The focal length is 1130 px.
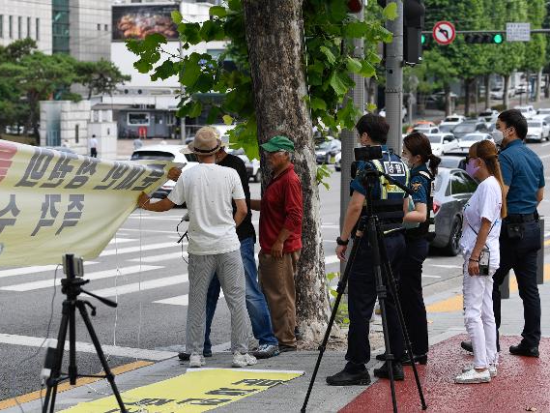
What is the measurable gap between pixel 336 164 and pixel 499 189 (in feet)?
151

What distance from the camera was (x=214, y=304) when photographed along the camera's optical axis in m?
9.99

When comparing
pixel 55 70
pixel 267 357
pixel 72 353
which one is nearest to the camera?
pixel 72 353

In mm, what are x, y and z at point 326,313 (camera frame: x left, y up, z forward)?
(-458, -960, 10092)

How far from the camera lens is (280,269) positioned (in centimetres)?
964

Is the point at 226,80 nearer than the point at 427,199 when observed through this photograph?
No

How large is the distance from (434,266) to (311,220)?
8794 millimetres

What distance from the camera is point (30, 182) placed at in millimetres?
7829

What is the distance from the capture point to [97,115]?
233 ft

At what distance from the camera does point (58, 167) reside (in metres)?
8.00

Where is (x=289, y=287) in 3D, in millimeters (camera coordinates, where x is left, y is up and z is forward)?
(-125, -700, 9734)

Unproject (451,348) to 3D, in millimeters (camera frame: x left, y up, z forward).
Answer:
(-1553, -1247, 9902)

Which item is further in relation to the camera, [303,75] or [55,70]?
[55,70]

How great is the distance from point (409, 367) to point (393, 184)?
1869 mm

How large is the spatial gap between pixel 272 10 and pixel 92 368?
3.47 metres

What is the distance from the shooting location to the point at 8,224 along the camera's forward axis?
772 centimetres

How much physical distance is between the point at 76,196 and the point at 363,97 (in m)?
3.99

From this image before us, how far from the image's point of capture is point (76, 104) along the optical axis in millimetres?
65973

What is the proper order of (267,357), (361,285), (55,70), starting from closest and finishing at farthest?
(361,285) < (267,357) < (55,70)

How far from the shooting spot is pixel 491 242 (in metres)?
8.41

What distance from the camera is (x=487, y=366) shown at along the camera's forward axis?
842 centimetres

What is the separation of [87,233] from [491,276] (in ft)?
10.1

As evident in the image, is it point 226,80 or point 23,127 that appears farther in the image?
point 23,127
